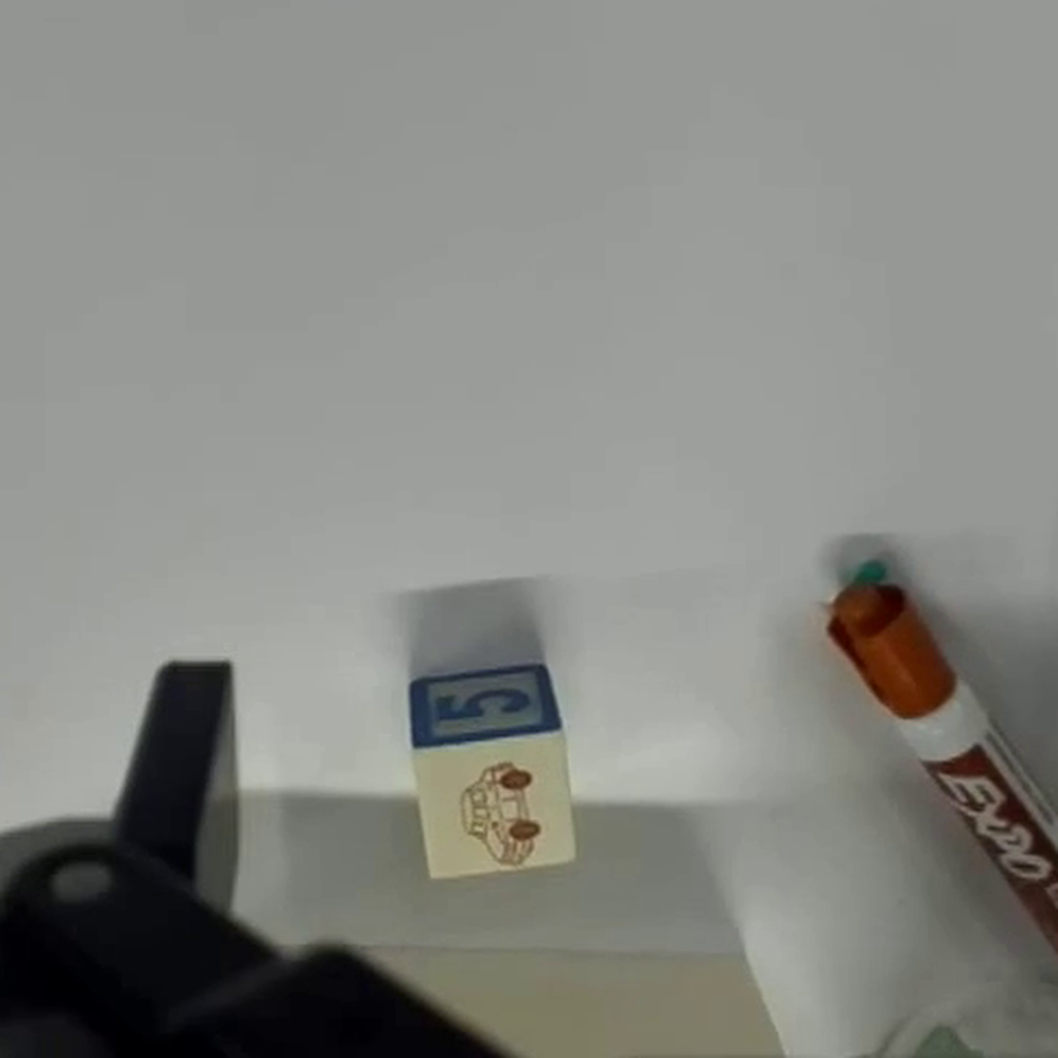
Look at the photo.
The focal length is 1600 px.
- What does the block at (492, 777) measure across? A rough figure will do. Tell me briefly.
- About 3 centimeters across.
